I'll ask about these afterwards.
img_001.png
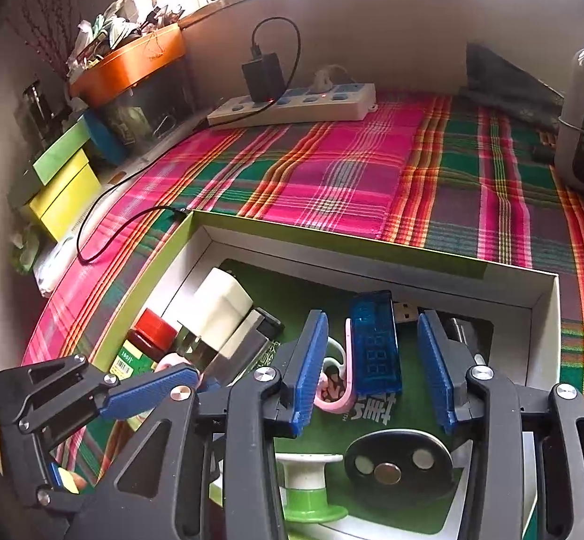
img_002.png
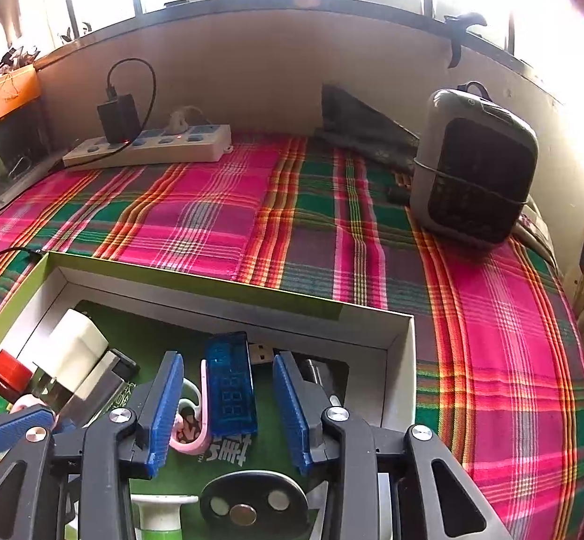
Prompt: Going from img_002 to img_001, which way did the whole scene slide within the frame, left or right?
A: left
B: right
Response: B

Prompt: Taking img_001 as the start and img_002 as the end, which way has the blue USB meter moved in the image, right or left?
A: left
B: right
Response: A

